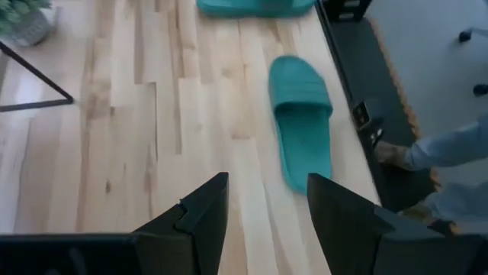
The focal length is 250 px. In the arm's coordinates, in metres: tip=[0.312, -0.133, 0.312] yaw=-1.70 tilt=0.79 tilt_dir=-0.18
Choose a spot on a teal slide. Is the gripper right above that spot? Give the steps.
Teal slide: at (300, 102)
Where the gripper would land: (244, 235)
Offset right in the image ≈ 0.089 m
Offset up in the image ≈ 0.195 m
Image right, in the arm's axes = (cos(yaw), sin(yaw)) = (cos(-1.70), sin(-1.70)) = (-0.129, -0.992)
Image up, in the arm's axes = (-sin(yaw), cos(yaw)) = (0.992, -0.129)
Move = offset right * image right + offset up * image up = 0.089 * (-0.129, -0.992) + 0.195 * (0.992, -0.129) = (0.182, -0.113) m
Goal = tip + move = (0.312, -0.133) + (0.182, -0.113) = (0.494, -0.246) m
Length of the move = sqrt(0.182^2 + (-0.113)^2) = 0.214 m
Lined up (within 0.02 m)? 0.214 >= 0.02, so no
